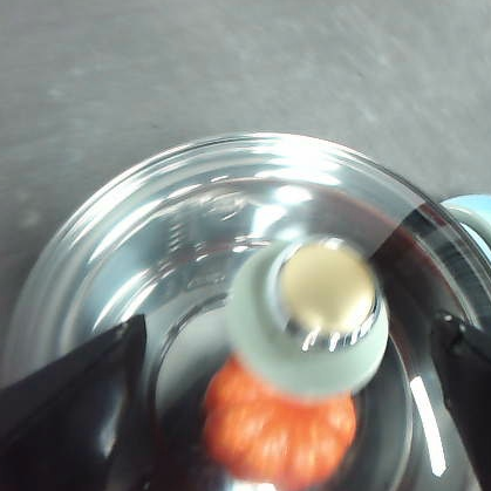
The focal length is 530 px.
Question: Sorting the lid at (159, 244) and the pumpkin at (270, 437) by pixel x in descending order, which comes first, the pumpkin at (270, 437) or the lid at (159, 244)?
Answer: the pumpkin

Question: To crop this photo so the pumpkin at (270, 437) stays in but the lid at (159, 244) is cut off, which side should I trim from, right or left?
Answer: left

